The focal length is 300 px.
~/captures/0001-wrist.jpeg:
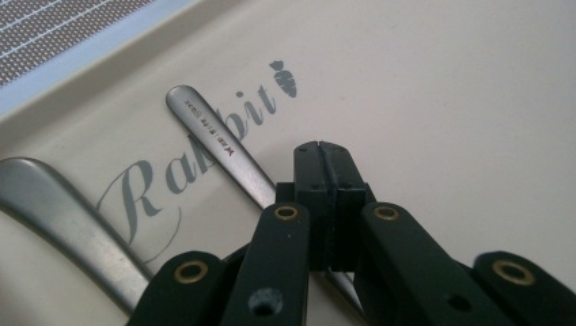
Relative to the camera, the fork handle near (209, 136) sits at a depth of 4.5 in.
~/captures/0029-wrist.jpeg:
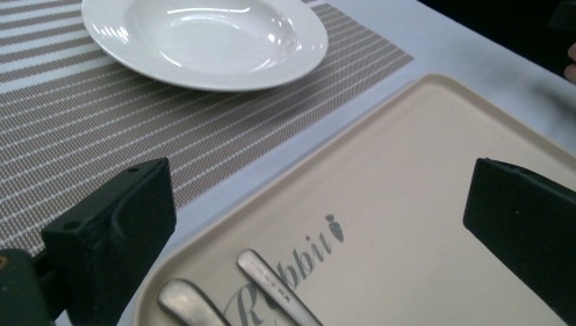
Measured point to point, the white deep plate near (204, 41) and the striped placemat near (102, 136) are 5.6 in apart.
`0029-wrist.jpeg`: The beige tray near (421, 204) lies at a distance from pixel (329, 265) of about 3.8 in.
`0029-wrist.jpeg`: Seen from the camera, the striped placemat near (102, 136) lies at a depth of 8.1 in.
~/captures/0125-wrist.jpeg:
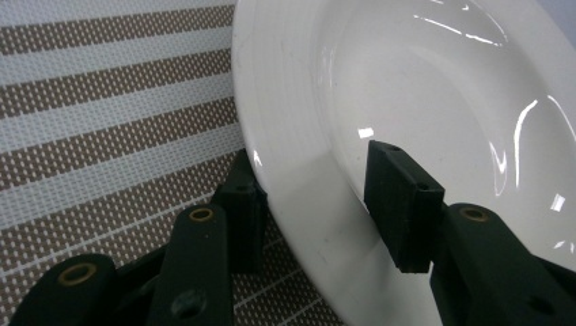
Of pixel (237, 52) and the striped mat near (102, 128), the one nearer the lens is pixel (237, 52).
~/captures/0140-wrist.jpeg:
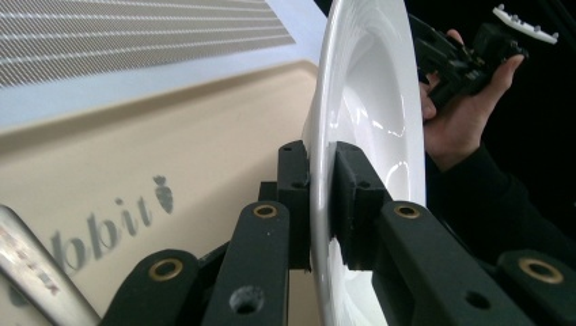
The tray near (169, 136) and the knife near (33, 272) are 3.4 in apart.
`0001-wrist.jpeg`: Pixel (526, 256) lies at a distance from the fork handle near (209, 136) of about 5.3 in.
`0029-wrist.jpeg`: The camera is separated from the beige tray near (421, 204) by 8.9 in.
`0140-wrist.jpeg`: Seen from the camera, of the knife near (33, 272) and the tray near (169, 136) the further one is the tray.
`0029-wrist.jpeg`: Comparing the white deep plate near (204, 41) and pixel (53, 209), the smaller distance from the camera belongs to pixel (53, 209).
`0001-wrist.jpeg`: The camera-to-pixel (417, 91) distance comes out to 5.4 in.
